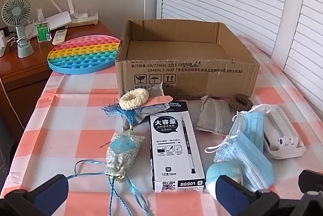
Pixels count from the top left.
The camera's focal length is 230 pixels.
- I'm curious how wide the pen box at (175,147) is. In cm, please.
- It measures about 6.4 centimetres.
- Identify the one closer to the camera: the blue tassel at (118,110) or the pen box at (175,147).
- Looks like the pen box.
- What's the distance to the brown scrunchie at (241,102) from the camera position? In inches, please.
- 15.6 inches, roughly.
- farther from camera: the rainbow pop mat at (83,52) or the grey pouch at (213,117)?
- My answer is the rainbow pop mat.
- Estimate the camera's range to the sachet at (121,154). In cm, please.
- I'd say 28.8 centimetres.
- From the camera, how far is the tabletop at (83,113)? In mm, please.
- I'd estimate 383 millimetres.
